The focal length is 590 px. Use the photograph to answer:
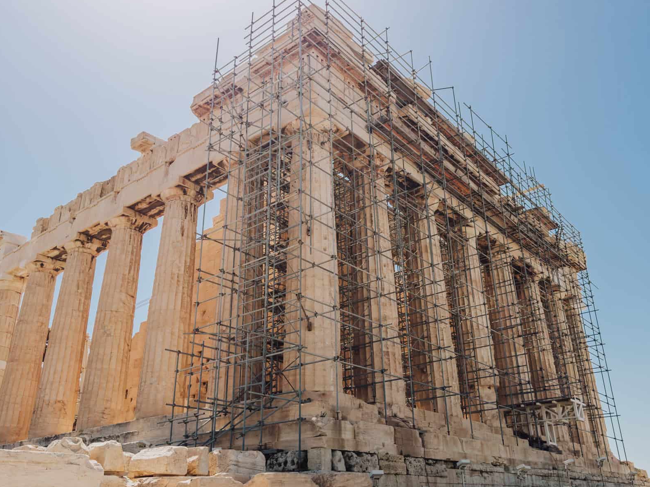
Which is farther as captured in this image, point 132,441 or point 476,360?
point 476,360

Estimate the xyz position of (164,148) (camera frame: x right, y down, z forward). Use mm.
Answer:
(-6230, -3678, 23079)

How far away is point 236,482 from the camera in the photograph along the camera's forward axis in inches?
381

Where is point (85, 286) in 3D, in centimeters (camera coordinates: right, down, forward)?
(-973, 174, 2424)

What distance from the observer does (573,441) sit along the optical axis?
90.6 feet

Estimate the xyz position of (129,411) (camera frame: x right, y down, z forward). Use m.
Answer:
(-7.94, 6.82, 24.22)

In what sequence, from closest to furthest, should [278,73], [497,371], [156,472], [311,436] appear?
[156,472] < [311,436] < [278,73] < [497,371]

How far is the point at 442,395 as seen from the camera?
19.3 m

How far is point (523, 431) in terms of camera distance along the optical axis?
24.7 metres

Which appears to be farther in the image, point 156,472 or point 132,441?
point 132,441

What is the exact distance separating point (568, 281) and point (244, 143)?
22260mm

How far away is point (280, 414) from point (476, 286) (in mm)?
12575

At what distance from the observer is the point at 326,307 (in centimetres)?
1534

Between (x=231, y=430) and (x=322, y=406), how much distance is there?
7.38ft

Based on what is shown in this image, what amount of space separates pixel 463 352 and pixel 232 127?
11357mm

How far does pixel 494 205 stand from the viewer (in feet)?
86.3

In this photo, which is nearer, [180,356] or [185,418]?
[185,418]

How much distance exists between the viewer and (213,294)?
25465 mm

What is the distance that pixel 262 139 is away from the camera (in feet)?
58.4

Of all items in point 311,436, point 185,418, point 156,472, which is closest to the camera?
point 156,472

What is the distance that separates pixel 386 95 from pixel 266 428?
1265 cm

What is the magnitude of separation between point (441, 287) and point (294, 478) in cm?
1236

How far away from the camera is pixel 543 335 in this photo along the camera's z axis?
2891 centimetres
